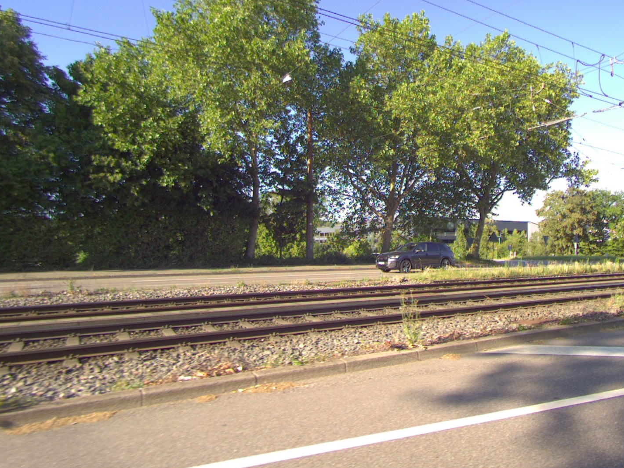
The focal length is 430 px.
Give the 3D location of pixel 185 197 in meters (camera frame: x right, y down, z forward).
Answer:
(-7.48, -2.11, 26.42)

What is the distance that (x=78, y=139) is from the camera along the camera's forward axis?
77.6ft

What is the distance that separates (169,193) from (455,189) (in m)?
27.6

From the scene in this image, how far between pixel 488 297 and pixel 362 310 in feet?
13.0

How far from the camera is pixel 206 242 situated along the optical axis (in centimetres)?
2985

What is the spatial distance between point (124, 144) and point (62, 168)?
367cm

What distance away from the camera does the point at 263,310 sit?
27.6 feet

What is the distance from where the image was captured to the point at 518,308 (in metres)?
8.76

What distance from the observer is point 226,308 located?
8662 mm

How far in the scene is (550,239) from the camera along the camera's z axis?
2782 inches

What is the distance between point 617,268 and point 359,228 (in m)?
22.5

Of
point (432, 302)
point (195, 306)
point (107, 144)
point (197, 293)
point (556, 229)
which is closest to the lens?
point (195, 306)

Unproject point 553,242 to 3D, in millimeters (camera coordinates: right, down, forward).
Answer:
(40505, 1413, 69733)

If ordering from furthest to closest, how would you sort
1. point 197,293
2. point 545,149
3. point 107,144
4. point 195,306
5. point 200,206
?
point 545,149 → point 200,206 → point 107,144 → point 197,293 → point 195,306

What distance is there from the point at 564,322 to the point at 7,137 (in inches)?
1043

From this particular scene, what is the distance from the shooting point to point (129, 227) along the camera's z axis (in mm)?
25340

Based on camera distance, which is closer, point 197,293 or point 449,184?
point 197,293

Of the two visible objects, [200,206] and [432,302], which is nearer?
[432,302]

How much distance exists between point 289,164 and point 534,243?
57.0m

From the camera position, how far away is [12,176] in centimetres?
2182

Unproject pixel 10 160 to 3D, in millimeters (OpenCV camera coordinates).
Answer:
(-14555, -3421, 22148)

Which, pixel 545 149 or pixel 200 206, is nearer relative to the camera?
pixel 200 206

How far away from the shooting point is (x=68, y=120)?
24610 millimetres
